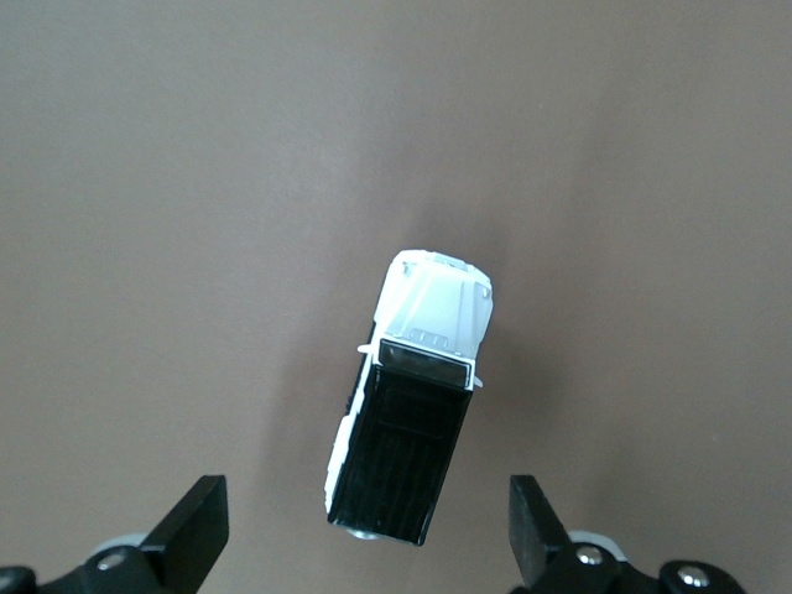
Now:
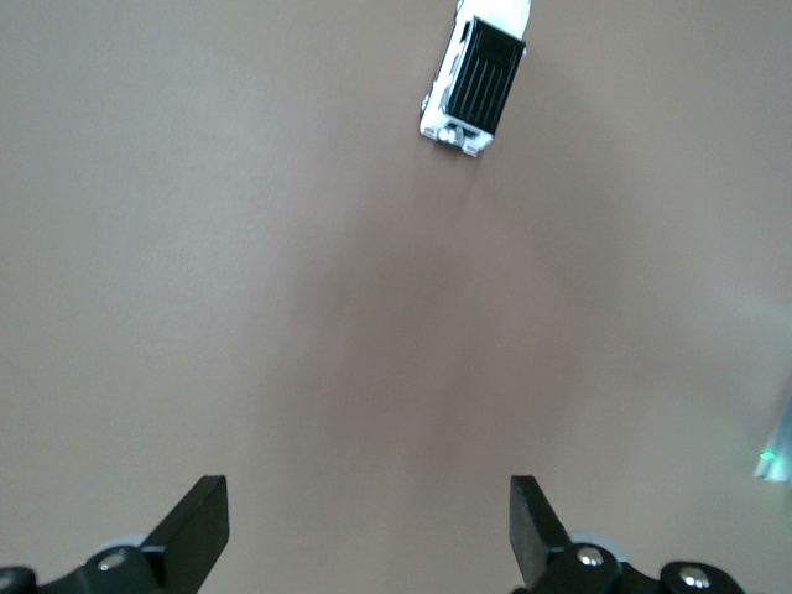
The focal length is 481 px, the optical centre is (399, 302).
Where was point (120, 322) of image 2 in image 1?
[87, 407]
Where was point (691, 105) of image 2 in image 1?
out of view
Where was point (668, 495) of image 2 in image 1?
out of view
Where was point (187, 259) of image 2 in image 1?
[177, 317]
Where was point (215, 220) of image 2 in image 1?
[217, 261]
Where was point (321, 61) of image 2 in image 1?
[371, 17]
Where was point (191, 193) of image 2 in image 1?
[182, 222]
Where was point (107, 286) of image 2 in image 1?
[69, 356]
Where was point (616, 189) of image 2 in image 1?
out of view
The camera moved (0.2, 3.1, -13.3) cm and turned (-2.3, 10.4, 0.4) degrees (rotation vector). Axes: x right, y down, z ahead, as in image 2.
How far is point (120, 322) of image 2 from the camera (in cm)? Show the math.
Match in image 1: (87, 407)
Lens distortion: small
With the camera's turn undone = (87, 407) rotated by (2.3, -10.4, -0.4) degrees = (-51, 404)
Disparity in x = -51 - 120 = -171 px
Pixels from centre = -51 - 399 = -450 px
Depth = (focal length · move right - pixels from centre · move ahead) / disparity = (481 · 0.2 - (-450) · (-13.3)) / (-171) = (96.2 - 5985) / (-171) = -5888.8 / (-171) = 34.4 cm
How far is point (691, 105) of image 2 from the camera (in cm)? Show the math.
Match in image 1: out of view, so can't triangulate
Depth by eye ≈ 42.5 cm
